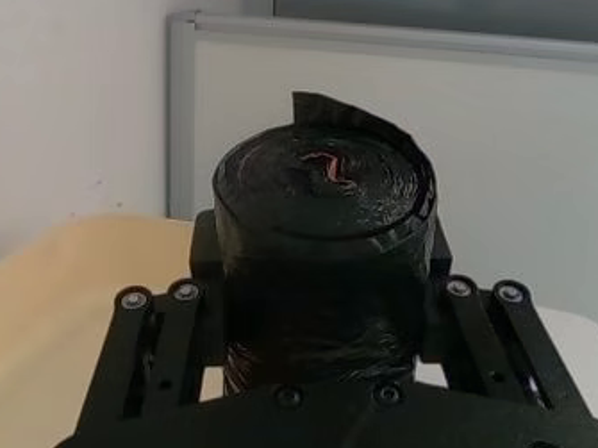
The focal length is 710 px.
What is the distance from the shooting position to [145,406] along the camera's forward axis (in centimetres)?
13.8

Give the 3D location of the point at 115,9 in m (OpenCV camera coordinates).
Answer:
(-0.177, -0.206, 0.664)

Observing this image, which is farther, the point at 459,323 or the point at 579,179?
the point at 579,179

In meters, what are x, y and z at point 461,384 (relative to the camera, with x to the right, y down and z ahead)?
(0.034, 0.033, 0.149)

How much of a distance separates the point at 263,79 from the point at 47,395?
1.301 ft

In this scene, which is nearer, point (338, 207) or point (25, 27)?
point (338, 207)

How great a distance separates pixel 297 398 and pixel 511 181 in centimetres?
68.3

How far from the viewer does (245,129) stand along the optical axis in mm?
810

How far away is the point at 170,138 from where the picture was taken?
0.839 m

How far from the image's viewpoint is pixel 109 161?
72.8cm

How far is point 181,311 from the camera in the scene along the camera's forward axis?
15.5 centimetres

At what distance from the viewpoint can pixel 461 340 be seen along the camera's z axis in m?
0.151

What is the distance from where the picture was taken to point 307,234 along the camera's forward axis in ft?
0.490

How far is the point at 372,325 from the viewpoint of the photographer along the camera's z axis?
155mm

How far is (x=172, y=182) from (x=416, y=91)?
0.318 meters

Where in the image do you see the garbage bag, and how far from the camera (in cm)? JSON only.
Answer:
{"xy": [322, 206], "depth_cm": 15.4}

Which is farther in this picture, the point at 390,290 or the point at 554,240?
the point at 554,240

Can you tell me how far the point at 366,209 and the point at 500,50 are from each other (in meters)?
0.613
